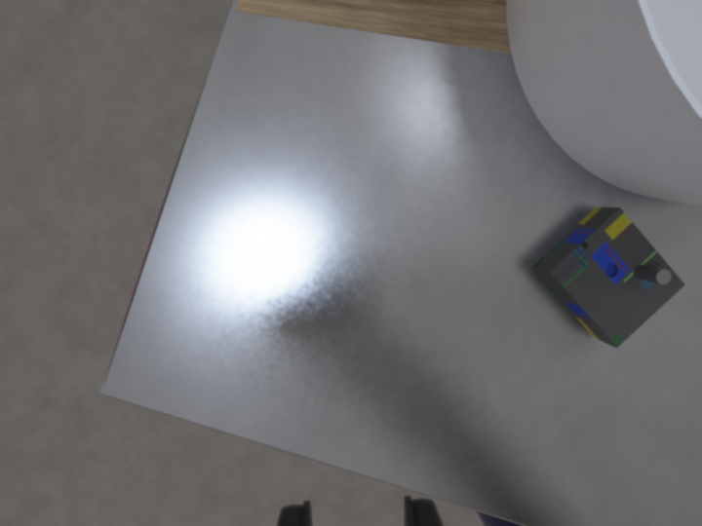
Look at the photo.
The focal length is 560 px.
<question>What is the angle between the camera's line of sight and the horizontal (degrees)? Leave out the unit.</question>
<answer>82</answer>
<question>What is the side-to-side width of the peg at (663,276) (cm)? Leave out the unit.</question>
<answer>0.9</answer>
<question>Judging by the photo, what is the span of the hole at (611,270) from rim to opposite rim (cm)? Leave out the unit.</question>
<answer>0.8</answer>
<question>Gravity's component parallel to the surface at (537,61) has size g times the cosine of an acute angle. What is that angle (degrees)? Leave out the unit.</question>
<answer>5</answer>
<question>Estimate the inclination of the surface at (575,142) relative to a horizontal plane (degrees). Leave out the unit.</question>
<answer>85</answer>
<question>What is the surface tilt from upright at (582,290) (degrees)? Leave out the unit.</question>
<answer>90</answer>
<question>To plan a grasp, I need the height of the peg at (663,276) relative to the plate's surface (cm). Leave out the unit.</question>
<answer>2.2</answer>
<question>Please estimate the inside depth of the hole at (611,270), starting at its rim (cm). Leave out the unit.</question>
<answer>0.4</answer>
